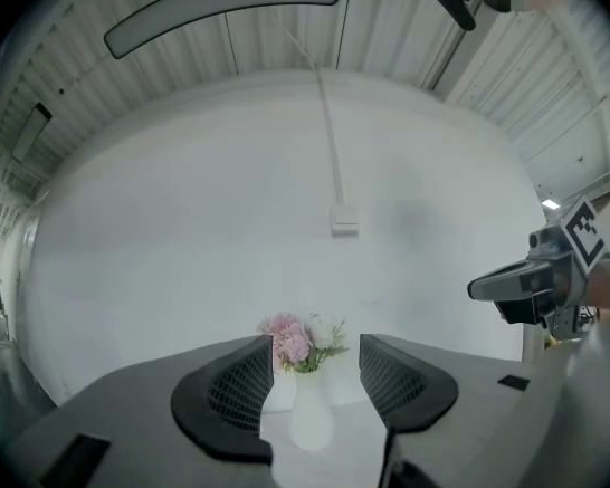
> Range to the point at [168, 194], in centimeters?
60.4
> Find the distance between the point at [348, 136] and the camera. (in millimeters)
678
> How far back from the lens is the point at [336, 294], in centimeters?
48.9
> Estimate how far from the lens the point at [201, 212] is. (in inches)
22.6
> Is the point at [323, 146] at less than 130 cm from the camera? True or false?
true
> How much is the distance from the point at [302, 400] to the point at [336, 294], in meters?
0.297
